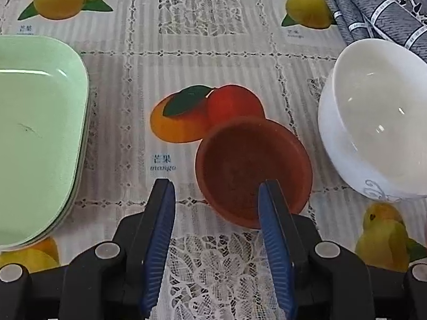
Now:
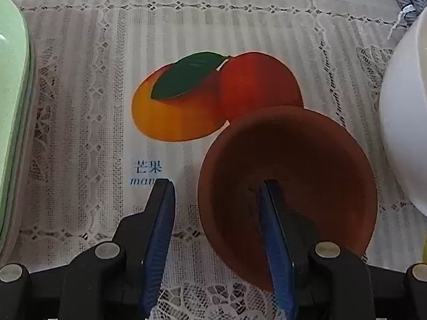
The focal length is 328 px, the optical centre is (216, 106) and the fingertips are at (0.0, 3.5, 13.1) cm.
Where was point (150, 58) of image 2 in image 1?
[161, 89]
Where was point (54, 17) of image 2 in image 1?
[92, 60]
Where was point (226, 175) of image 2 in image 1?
[213, 163]
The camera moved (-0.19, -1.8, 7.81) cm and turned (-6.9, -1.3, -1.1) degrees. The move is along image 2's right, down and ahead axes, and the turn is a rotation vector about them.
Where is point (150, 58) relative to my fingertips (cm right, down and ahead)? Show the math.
Match in image 1: (161, 89)
Lens distortion: small
Corrected for the turn = (161, 89) rotated by (6.9, 1.3, 1.1) degrees = (169, 48)
Parallax in x = 169 - 150 = 19 px
Pixels from centre = 169 - 216 = -47 px
Depth = (focal length * move right - pixels from centre * move ahead) / parallax = (328 * (-0.19) - (-47) * 7.81) / 19 = (-62.32 - (-367.07)) / 19 = 304.75 / 19 = 16.0 cm
Right of the camera: about -3.3 cm
Down from the camera: about -2.5 cm
From the fingertips = (right, down, depth) - fingertips = (-3.3, -2.5, 16.0) - (0.0, 3.5, 13.1) = (-3.3, -6.0, 2.9) cm
Between the fingers? no
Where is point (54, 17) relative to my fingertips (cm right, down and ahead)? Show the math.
Match in image 1: (92, 60)
Lens distortion: too large to triangulate
Depth: about 16.1 cm
Right of the camera: about -8.9 cm
Down from the camera: about -4.9 cm
From the fingertips = (right, down, depth) - fingertips = (-8.9, -4.9, 16.1) - (0.0, 3.5, 13.1) = (-8.9, -8.4, 3.0) cm
Between the fingers? no
